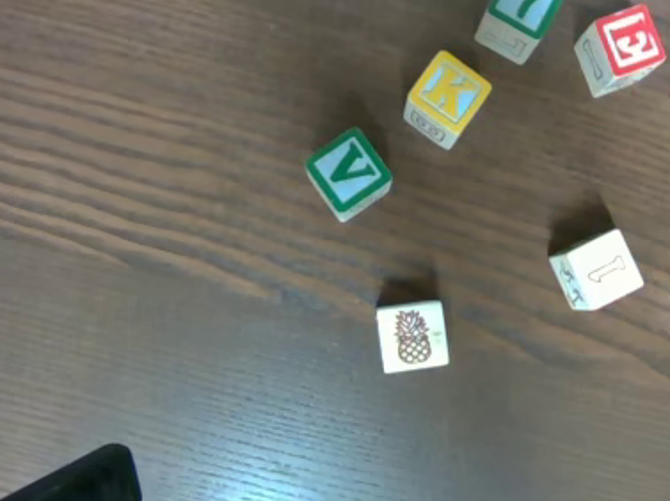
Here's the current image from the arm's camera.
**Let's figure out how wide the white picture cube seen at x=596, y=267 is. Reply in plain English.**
35 millimetres wide.

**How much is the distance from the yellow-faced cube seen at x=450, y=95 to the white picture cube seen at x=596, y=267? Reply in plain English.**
About 106 millimetres apart.

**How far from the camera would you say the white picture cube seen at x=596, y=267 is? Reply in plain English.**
About 274 millimetres from the camera.

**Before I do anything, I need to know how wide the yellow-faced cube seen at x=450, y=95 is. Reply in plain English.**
About 31 millimetres.

